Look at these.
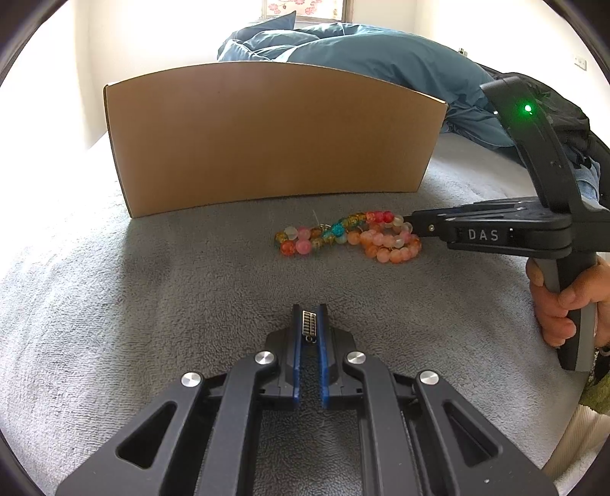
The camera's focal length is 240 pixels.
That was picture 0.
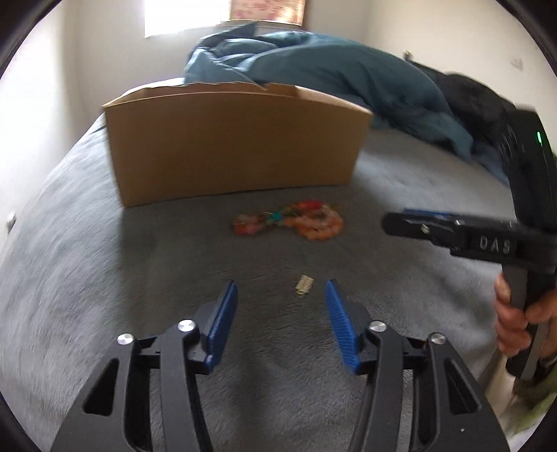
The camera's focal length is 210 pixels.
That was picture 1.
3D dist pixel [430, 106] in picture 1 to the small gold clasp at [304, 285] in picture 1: 93.0 centimetres
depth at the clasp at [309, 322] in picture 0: 11.0 centimetres
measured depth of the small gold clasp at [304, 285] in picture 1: 15.5 centimetres
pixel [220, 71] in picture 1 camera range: 42.0 centimetres
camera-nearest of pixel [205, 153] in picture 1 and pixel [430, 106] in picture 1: pixel [205, 153] in picture 1
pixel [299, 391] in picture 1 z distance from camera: 10.0 centimetres
